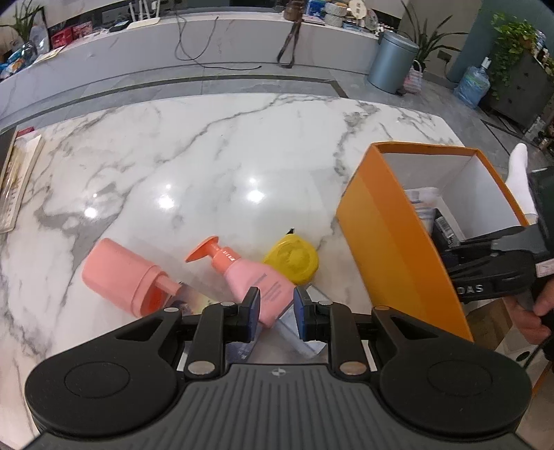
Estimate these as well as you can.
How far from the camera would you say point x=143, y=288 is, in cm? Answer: That's 18.8 cm.
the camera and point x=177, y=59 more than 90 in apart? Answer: no
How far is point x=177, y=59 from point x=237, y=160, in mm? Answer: It comes to 1387 mm.
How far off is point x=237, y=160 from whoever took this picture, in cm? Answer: It's 34.1 cm away.
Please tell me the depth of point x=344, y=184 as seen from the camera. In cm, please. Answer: It's 34.7 cm away.
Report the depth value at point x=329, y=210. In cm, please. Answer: It's roughly 31.8 cm from the lens.
